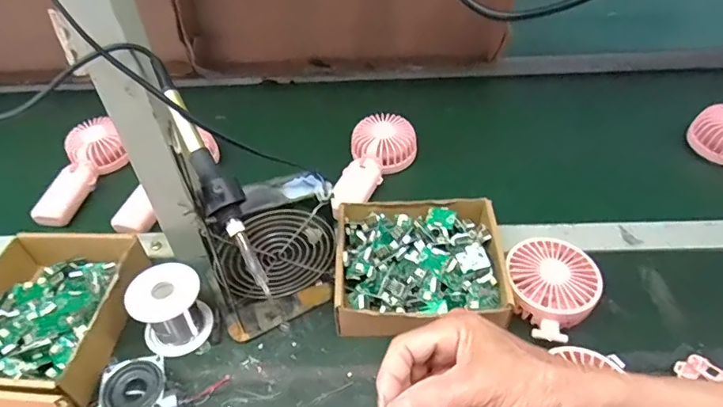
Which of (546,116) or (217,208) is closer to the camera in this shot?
(217,208)

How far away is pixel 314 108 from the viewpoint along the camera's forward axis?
2.641 feet

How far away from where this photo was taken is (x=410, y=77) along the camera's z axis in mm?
812

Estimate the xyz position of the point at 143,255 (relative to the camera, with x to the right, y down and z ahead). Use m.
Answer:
(-0.233, 0.055, 0.517)

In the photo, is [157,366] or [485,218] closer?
[157,366]

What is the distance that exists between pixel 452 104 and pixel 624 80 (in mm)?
273

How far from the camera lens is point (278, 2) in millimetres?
827

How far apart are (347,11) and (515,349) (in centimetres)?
74.7

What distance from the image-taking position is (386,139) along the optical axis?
0.635m

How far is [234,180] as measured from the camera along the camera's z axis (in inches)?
14.67

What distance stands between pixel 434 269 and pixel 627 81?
0.531 meters

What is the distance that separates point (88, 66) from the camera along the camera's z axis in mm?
391

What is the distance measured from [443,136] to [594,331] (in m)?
0.464

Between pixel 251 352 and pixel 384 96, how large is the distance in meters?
0.510

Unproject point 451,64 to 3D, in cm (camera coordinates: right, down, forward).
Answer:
(15.0, -23.2, 81.0)

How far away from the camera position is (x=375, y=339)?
0.461 metres

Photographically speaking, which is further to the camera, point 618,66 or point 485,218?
point 618,66

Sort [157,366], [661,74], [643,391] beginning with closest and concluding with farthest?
[643,391] → [157,366] → [661,74]

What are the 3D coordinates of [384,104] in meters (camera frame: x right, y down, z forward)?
(0.040, -0.169, 0.830)

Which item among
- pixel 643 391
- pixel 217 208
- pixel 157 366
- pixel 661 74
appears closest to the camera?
pixel 643 391

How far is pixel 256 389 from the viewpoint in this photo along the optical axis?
438 millimetres

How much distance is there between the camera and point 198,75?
79.9 centimetres

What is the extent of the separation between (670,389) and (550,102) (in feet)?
1.946
